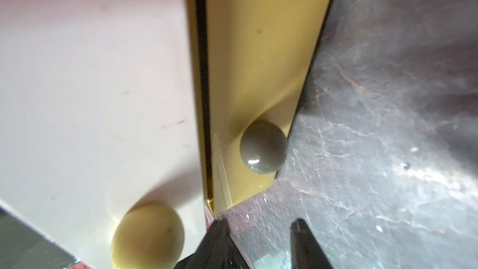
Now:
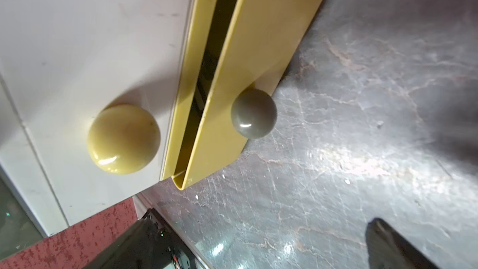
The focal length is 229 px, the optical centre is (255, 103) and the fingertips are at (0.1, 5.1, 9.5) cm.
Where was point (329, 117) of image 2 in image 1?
[350, 150]
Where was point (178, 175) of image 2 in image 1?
[213, 199]
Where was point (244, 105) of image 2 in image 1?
[252, 141]
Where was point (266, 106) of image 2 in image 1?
[274, 140]
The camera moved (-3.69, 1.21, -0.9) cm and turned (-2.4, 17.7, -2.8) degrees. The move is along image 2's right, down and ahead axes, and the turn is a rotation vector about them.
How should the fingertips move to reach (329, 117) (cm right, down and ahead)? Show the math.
In image 1: (350, 150)
Lens distortion: small
Without the rotation = (350, 150) rotated by (2.4, -17.7, 2.8) degrees = (272, 140)
Shift in x = 272 − 329 = -57 px
Pixels from centre = 272 − 255 = 17 px
Depth = (focal length × move right − pixels from centre × move ahead) ÷ shift = (229 × (-3.69) − 17 × (-0.9)) ÷ (-57) = (-845.01 − (-15.3)) ÷ (-57) = -829.71 ÷ (-57) = 14.6 cm
Right of the camera = (x − centre x) × depth ÷ focal length = (329 − 255) × 14.6 ÷ 229 = 4.7 cm
Down from the camera = (y − centre y) × depth ÷ focal length = (117 − 103) × 14.6 ÷ 229 = 0.9 cm
From the fingertips = (right, down, depth) − fingertips = (4.7, 0.9, 14.6) − (0.1, 5.1, 9.5) = (4.6, -4.2, 5.1) cm
Between the fingers? no
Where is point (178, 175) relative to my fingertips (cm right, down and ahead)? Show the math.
In image 1: (213, 199)
Lens distortion: small
Without the rotation = (213, 199) rotated by (2.4, -17.7, 2.8) degrees = (129, 194)
Shift in x = 129 − 178 = -49 px
Pixels from centre = 129 − 255 = -126 px
Depth = (focal length × move right − pixels from centre × move ahead) ÷ shift = (229 × (-3.69) − (-126) × (-0.9)) ÷ (-49) = (-845.01 − 113.4) ÷ (-49) = -958.41 ÷ (-49) = 19.6 cm
Right of the camera ≈ -6.6 cm
Down from the camera ≈ 5.8 cm
From the fingertips = (right, down, depth) − fingertips = (-6.6, 5.8, 19.6) − (0.1, 5.1, 9.5) = (-6.7, 0.7, 10.1) cm
Between the fingers? no
